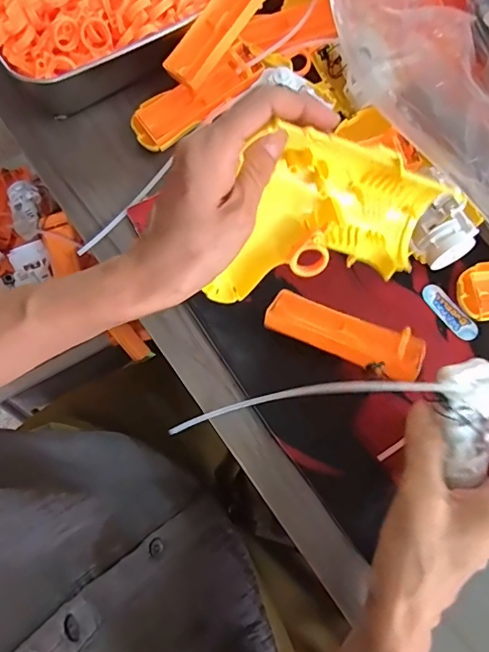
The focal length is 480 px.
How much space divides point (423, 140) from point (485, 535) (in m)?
0.28

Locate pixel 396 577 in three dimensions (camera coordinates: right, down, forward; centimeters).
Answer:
(7.9, 13.0, 24.7)

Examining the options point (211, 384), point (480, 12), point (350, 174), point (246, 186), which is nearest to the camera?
point (246, 186)

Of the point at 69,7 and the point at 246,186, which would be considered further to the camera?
the point at 69,7

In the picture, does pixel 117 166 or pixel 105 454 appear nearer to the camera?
pixel 105 454

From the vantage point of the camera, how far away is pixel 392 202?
0.989 ft

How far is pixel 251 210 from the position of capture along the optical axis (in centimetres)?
25.0

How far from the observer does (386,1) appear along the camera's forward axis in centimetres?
34.8

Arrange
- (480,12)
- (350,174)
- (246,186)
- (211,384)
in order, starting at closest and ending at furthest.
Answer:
(246,186) → (350,174) → (211,384) → (480,12)

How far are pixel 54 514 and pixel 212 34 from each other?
37.3cm

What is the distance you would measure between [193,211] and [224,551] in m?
0.27

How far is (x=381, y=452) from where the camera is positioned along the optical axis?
0.33 meters

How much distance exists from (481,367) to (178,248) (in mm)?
180

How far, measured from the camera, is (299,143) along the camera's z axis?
0.27 metres

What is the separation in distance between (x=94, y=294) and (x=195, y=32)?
10.14 inches

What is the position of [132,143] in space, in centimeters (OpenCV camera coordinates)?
(-9.4, -15.2, 39.8)

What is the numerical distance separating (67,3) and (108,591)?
432 mm

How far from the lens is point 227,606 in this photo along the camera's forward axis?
35.9 centimetres

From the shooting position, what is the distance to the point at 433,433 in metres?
0.27

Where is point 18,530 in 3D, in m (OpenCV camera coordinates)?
(-0.126, 0.114, 0.265)

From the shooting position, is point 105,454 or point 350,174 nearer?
point 350,174

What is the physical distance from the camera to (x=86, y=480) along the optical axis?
1.094ft

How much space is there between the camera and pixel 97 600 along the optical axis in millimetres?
292
